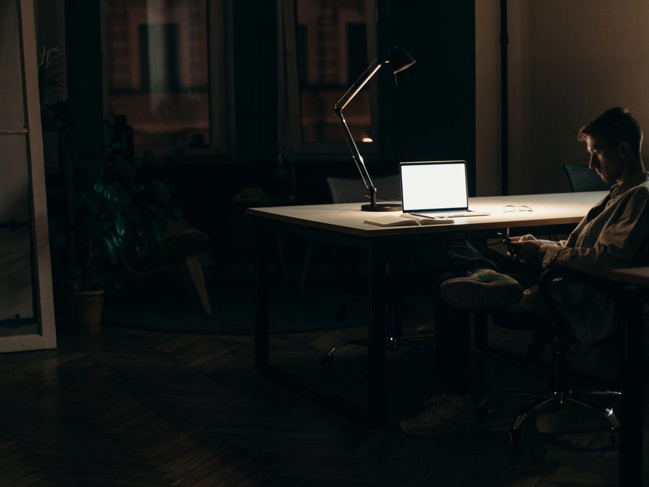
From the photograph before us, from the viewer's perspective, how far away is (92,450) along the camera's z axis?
131 inches

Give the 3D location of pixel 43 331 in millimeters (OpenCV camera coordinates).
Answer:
(-1546, 482, 5015)

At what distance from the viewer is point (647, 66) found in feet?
19.7

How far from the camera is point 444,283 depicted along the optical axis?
344 centimetres

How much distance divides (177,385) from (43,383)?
0.64 metres

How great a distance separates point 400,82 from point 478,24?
831 millimetres

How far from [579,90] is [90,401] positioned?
4254 millimetres

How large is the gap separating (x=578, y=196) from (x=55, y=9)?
4.55 metres

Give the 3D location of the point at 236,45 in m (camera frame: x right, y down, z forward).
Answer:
(-0.77, -1.73, 8.03)

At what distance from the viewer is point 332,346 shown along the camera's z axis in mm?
4892

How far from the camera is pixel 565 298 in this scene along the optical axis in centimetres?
327

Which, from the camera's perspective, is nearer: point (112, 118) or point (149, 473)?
point (149, 473)

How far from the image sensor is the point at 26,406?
3.90 m

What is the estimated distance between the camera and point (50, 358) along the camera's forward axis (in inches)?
189

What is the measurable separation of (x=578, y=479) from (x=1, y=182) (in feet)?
11.3

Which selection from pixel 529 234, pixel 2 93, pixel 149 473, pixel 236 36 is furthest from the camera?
pixel 236 36

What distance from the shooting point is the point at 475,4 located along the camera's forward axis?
6877mm

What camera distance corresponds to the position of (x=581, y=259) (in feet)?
10.6

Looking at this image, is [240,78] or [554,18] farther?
[240,78]

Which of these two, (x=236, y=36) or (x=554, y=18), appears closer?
(x=554, y=18)

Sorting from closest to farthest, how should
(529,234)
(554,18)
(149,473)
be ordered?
(149,473), (529,234), (554,18)

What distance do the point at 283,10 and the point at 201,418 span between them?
5.06 meters

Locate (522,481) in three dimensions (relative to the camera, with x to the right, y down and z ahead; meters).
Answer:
(0.64, 0.76, 3.02)
